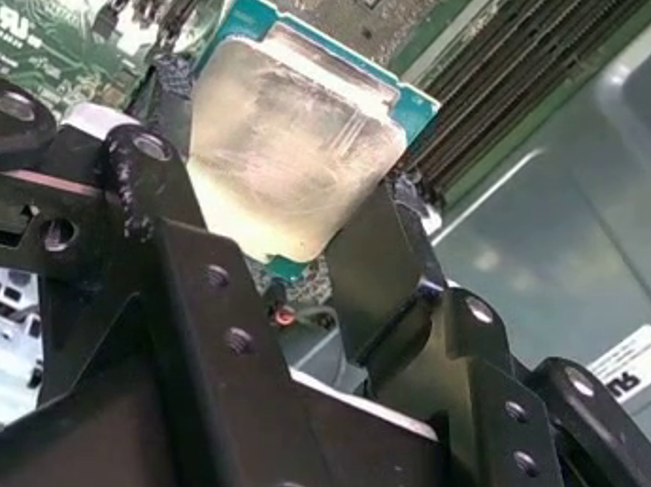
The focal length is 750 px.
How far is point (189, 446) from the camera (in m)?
0.068
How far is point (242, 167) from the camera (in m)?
0.142
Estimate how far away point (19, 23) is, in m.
0.267
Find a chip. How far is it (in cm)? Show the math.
Location: (291, 131)
Endpoints: (193, 87), (367, 192)
Size in the image = √((367 - 193)² + (192 - 87)²) = 203 px
True size ≈ 4.0 cm
Depth = focal length · true size / size in the image = 750 · 4.0 / 203 = 14.8 cm
